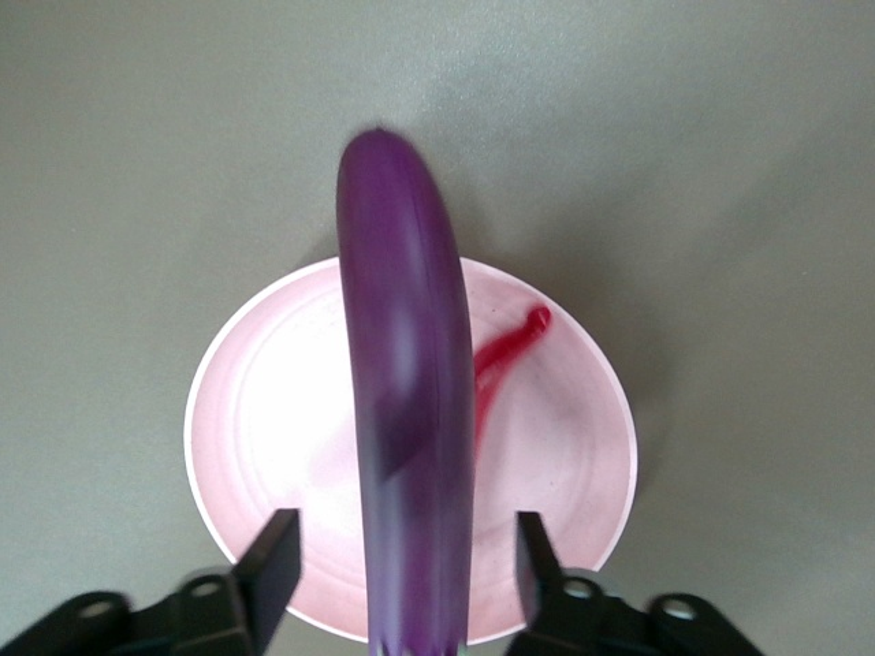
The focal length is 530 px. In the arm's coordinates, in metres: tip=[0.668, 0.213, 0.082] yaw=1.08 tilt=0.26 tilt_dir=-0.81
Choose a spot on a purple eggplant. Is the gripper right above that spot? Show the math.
Purple eggplant: pixel (405, 304)
Where the gripper would land: (408, 534)
Offset right in the image ≈ 0.003 m
Offset up in the image ≈ 0.077 m
Image right, in the arm's axes = (cos(yaw), sin(yaw)) = (cos(1.08), sin(1.08)) = (0.471, 0.882)
Image up, in the arm's axes = (-sin(yaw), cos(yaw)) = (-0.882, 0.471)
Move = offset right * image right + offset up * image up = 0.003 * (0.471, 0.882) + 0.077 * (-0.882, 0.471) = (-0.067, 0.039) m
Goal = tip + move = (0.668, 0.213) + (-0.067, 0.039) = (0.601, 0.252) m
Distance to move = sqrt((-0.067)^2 + 0.039^2) = 0.078 m
Lined up (within 0.02 m)? 0.078 >= 0.02, so no
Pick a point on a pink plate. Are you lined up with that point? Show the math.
Pink plate: pixel (268, 413)
Where the gripper would land: (408, 534)
Offset right in the image ≈ -0.077 m
Offset up in the image ≈ -0.002 m
Image right, in the arm's axes = (cos(yaw), sin(yaw)) = (cos(1.08), sin(1.08)) = (0.471, 0.882)
Image up, in the arm's axes = (-sin(yaw), cos(yaw)) = (-0.882, 0.471)
Move = offset right * image right + offset up * image up = -0.077 * (0.471, 0.882) + (-0.002) * (-0.882, 0.471) = (-0.035, -0.069) m
Goal = tip + move = (0.668, 0.213) + (-0.035, -0.069) = (0.633, 0.144) m
Distance to move = sqrt((-0.035)^2 + (-0.069)^2) = 0.077 m
Lined up (within 0.02 m)? 0.077 >= 0.02, so no
